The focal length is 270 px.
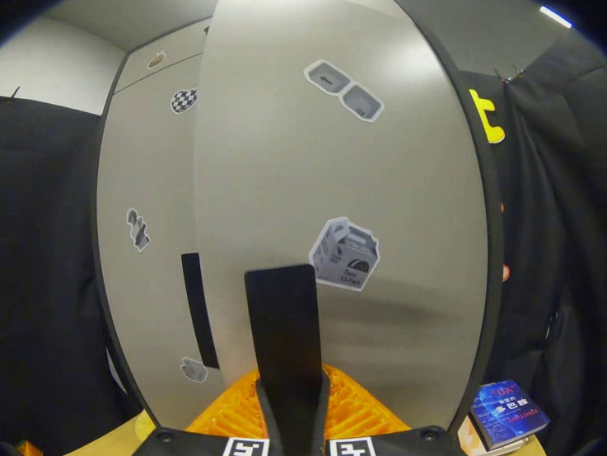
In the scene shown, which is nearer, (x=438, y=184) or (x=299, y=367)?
(x=299, y=367)

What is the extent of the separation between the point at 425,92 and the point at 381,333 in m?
0.180

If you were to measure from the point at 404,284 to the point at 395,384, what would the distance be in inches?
3.07

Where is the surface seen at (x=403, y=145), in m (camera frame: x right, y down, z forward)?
(0.060, -0.058, 0.145)

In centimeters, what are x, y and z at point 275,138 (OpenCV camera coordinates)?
(-1.6, -6.2, 15.0)

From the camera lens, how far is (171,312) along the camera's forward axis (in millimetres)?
155

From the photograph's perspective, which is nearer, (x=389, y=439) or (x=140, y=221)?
(x=389, y=439)

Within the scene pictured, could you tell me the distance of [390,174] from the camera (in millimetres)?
143

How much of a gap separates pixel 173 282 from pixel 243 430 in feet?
0.388

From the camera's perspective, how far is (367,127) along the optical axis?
0.482 feet

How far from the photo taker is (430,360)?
0.133 metres

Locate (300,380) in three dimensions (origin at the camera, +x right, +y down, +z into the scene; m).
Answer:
(-0.001, 0.084, 0.109)

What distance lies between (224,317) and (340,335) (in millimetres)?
70

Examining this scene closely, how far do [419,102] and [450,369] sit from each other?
201 millimetres

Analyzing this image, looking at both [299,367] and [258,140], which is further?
[258,140]

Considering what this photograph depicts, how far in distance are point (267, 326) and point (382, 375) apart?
8.9 centimetres

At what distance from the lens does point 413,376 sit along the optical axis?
0.133 meters

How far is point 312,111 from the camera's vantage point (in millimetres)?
150

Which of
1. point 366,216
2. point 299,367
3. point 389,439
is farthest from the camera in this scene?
point 366,216

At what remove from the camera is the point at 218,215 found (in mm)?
149

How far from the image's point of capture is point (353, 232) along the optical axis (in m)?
0.141

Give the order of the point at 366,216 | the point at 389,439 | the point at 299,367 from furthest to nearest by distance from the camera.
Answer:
the point at 366,216 > the point at 299,367 > the point at 389,439

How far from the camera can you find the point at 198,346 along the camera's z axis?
0.497 ft
